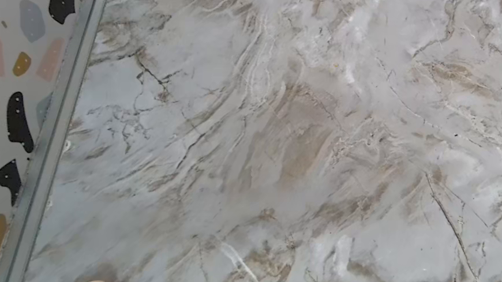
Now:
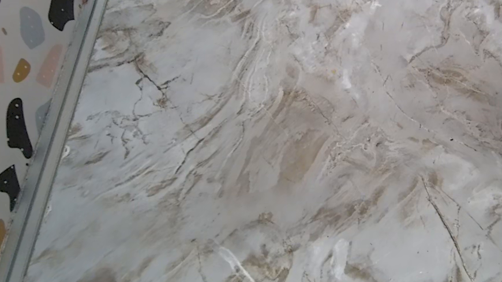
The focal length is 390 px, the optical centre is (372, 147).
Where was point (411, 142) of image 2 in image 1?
[414, 138]
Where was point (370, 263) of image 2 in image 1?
[373, 260]
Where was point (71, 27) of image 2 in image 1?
[72, 20]
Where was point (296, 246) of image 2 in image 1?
[299, 242]
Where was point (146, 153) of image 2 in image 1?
[147, 147]
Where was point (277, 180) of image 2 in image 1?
[279, 176]
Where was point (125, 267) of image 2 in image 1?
[126, 262]
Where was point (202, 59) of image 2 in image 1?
[204, 53]
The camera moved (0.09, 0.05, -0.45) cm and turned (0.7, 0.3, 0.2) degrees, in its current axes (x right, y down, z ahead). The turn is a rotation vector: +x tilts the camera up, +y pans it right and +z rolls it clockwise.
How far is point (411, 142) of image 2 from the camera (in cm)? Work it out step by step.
In image 1: (414, 138)
Lens distortion: small
Without the rotation = (414, 138) rotated by (-0.7, -0.3, -0.2) degrees = (412, 143)
Disparity in x = 412 - 411 = 1 px, too small to triangulate
Depth by eye ≈ 36.3 cm
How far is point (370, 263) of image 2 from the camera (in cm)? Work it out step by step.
In image 1: (373, 260)
Lens distortion: small, but non-square pixels can throw off triangulation
Depth by eye ≈ 31.7 cm
